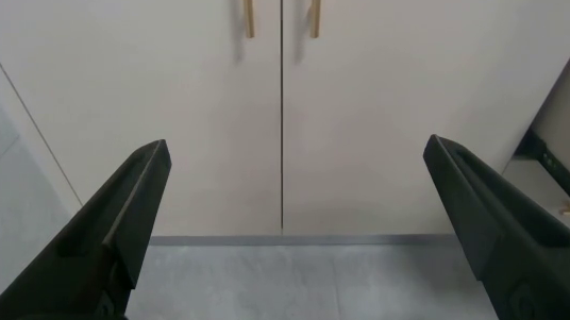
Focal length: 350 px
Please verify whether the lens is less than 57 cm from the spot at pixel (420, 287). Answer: No.
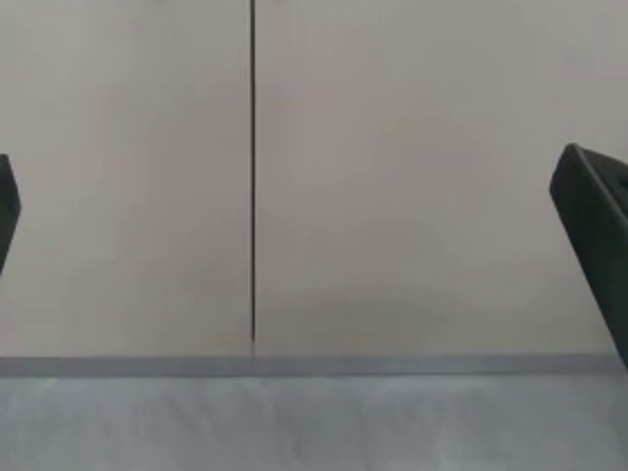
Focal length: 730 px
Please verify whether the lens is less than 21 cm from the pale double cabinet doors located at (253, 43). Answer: No.
